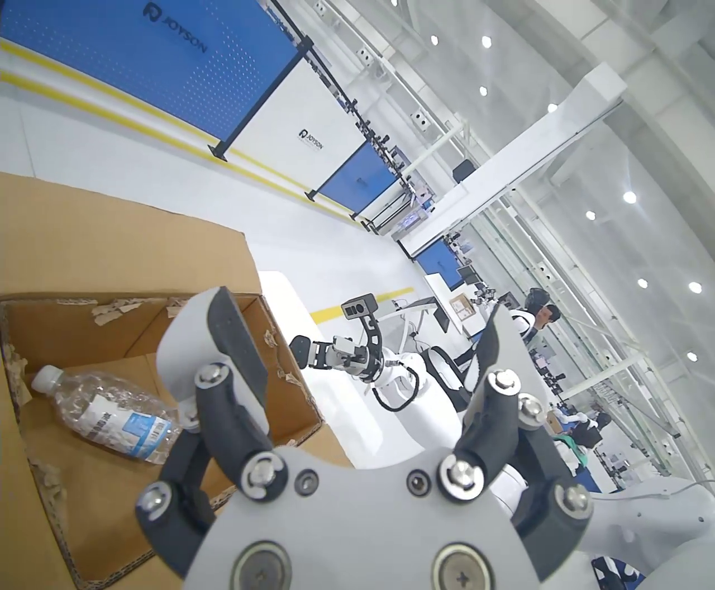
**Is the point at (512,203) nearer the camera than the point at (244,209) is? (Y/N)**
N

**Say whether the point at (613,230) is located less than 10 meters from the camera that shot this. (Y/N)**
Y

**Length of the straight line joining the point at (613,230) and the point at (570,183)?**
Close to 1.65 meters.

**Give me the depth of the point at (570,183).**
The point at (570,183) sits about 6.92 meters away.

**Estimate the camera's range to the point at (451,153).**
The depth is 7.51 meters.

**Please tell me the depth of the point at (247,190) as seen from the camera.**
Estimated at 2.35 meters.

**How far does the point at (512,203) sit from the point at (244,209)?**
I'd say 7.73 meters.

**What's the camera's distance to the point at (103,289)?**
Roughly 0.26 meters.

